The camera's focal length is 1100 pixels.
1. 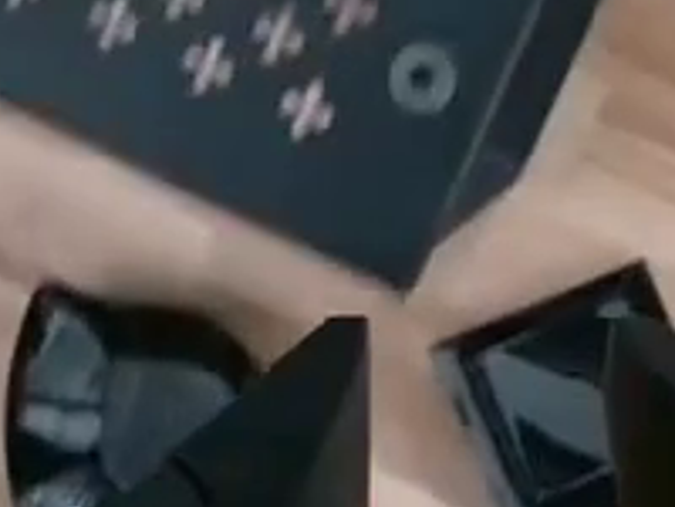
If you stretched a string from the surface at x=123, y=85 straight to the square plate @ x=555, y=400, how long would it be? About 17.9 cm
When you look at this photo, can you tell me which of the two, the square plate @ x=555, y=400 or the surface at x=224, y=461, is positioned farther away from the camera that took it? The square plate @ x=555, y=400
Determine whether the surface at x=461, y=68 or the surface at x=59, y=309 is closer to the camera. The surface at x=461, y=68
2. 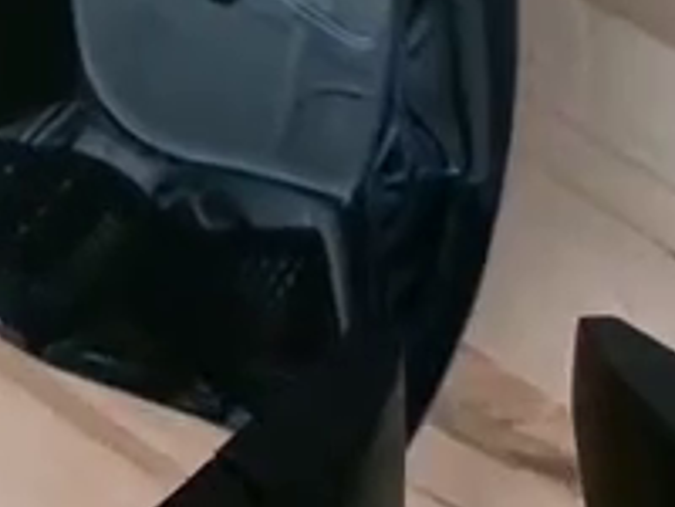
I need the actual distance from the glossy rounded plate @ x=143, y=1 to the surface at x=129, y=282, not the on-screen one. About 3.3 cm
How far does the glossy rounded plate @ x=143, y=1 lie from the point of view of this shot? About 12.9 cm
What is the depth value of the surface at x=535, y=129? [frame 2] About 12.2 cm
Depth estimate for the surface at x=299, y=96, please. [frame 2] About 12.3 cm
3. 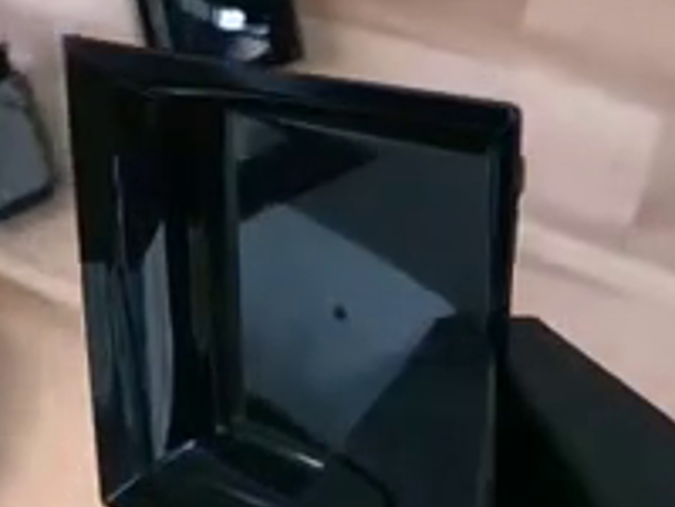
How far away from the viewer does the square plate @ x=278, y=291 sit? About 13.2 cm
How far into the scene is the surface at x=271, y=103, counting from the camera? About 12.2 cm
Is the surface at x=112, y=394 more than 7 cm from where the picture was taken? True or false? True
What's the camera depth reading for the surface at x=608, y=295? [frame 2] About 12.6 cm
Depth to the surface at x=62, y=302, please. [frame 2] About 13.3 cm
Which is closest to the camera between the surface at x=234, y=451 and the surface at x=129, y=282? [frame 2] The surface at x=234, y=451
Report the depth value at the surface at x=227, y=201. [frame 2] About 13.0 cm
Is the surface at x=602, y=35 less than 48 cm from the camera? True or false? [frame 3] True
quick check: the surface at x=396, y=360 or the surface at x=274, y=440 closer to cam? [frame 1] The surface at x=274, y=440
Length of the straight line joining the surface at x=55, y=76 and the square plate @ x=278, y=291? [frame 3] About 31.3 cm
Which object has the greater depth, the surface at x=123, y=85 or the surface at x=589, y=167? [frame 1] The surface at x=589, y=167
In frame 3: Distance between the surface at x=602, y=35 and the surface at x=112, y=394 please About 22.5 cm
